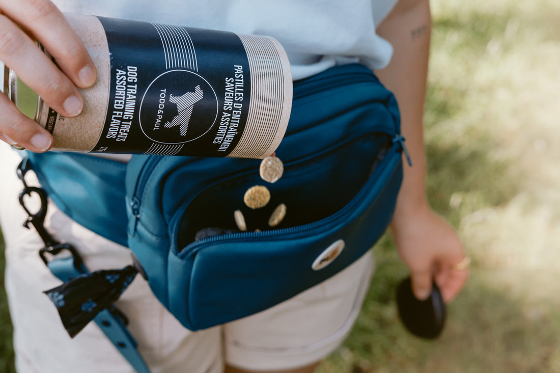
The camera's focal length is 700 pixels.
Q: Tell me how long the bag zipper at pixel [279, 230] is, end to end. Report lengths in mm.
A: 183 mm.
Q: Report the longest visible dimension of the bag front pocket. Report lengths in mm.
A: 199 mm.
